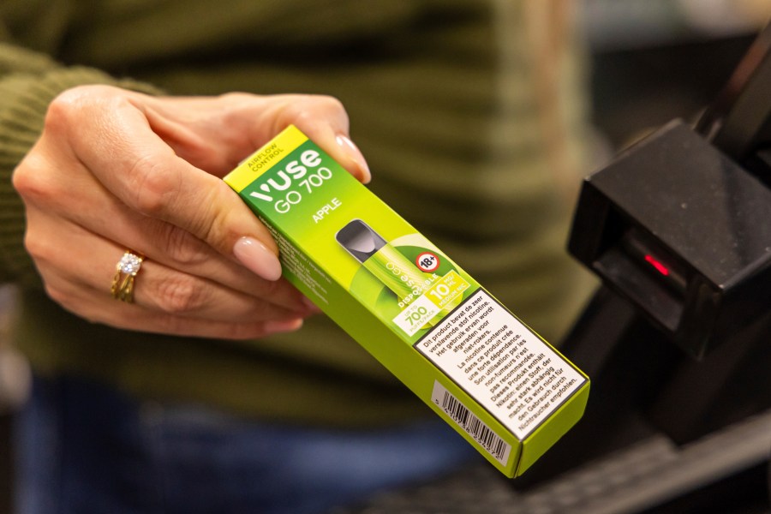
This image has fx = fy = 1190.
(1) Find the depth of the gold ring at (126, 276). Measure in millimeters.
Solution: about 355 millimeters
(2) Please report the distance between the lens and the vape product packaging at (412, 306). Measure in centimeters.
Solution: about 31.4 centimeters
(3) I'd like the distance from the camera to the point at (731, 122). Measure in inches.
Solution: about 13.2 inches
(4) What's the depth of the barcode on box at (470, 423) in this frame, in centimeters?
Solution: about 30.8 centimeters
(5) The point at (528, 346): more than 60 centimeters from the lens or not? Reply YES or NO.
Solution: NO
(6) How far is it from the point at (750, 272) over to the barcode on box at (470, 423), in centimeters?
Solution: about 8.2 centimeters
